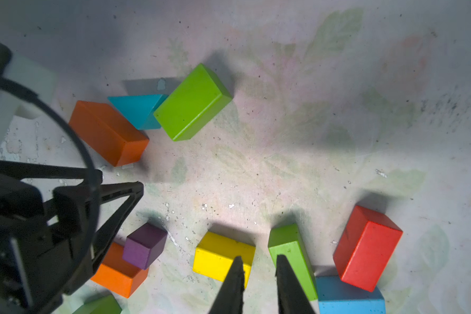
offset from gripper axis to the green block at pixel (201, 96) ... left by 0.04 m, up by 0.06 m
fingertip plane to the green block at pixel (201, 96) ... 0.09 m
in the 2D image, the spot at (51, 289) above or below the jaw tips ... below
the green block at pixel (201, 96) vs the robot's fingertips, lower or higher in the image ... higher
